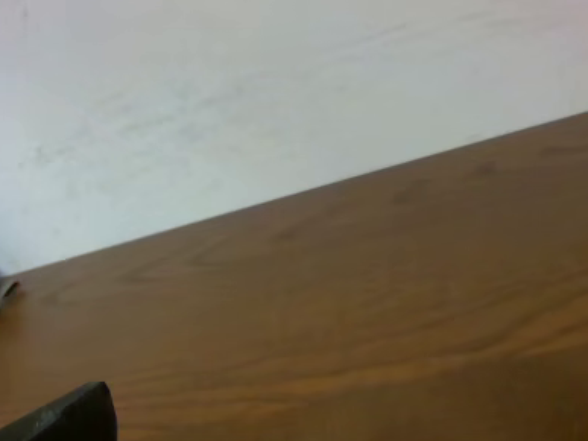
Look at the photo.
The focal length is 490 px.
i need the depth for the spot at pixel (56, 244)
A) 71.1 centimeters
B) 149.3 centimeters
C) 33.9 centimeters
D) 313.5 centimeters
A
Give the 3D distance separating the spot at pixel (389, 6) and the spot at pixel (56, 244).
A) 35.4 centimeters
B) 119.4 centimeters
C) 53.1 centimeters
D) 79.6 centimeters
C
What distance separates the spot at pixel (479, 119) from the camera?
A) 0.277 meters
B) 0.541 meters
B
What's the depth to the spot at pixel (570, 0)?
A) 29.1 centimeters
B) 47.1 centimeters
B
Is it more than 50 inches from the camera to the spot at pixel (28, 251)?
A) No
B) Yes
A
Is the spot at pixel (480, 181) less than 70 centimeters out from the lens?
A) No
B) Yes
B
